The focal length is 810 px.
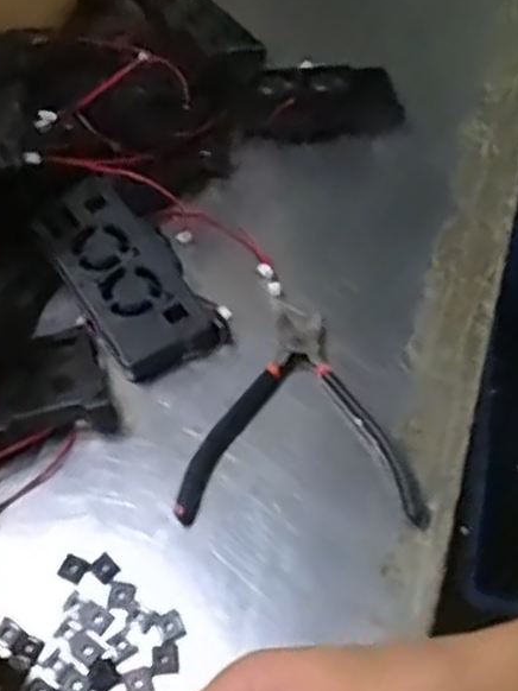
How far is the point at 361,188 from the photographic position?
0.580 metres

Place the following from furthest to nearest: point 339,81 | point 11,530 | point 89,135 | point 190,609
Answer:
point 339,81
point 89,135
point 11,530
point 190,609

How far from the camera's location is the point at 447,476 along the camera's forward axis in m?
0.435

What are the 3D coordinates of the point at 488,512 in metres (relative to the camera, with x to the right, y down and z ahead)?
(0.348, 0.252, 1.229)

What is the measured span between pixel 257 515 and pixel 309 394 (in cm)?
8.1

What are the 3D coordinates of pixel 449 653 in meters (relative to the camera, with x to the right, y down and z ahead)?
(0.067, 0.108, 0.286)

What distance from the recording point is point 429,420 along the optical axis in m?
0.456

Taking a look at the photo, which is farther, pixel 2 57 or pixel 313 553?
pixel 2 57

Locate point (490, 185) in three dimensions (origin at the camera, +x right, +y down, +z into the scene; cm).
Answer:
(16.2, -11.2, 56.4)

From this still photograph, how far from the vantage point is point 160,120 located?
58.9cm

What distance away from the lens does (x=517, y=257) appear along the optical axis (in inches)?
48.86

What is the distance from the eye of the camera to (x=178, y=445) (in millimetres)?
459

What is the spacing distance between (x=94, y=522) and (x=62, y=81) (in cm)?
33.8

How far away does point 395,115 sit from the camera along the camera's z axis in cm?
58.9

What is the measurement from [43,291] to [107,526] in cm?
17.4

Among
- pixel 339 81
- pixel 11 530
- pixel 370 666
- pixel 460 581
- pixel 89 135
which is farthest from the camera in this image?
pixel 460 581

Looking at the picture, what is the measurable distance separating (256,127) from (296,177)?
0.197 feet

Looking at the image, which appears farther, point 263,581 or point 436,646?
point 263,581

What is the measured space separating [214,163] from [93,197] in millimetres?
103

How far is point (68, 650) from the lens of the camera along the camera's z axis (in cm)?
39.6

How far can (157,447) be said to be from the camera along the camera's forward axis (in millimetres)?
460

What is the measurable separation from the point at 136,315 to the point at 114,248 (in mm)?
57

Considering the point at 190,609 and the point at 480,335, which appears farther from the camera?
the point at 480,335
